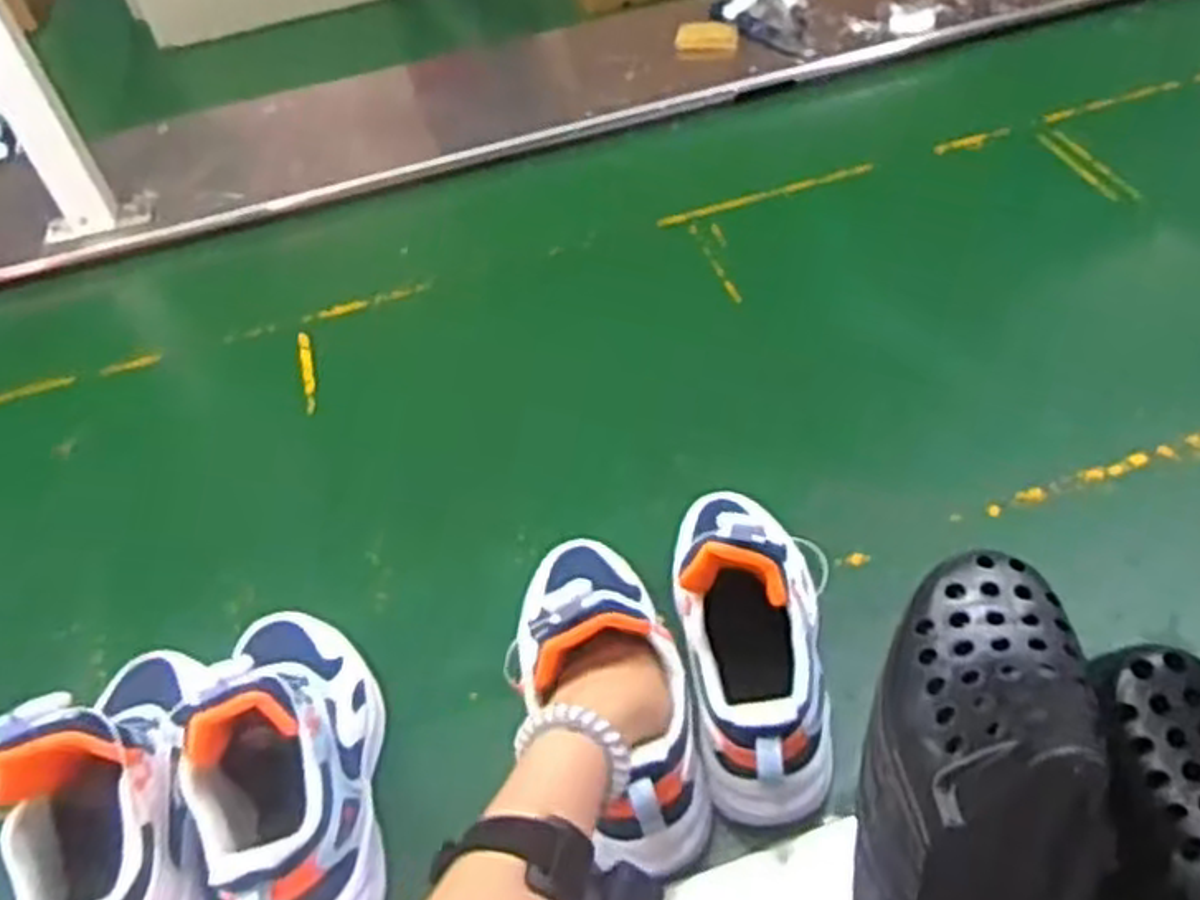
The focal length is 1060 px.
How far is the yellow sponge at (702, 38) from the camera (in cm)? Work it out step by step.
Opposite edges: (673, 38), (739, 38)
Real size ≈ 7.7 cm
Size in pixels = 739 − 673 = 66 px
Depth = focal length × real size ÷ size in pixels = 1060 × 7.7 ÷ 66 = 123.7 cm
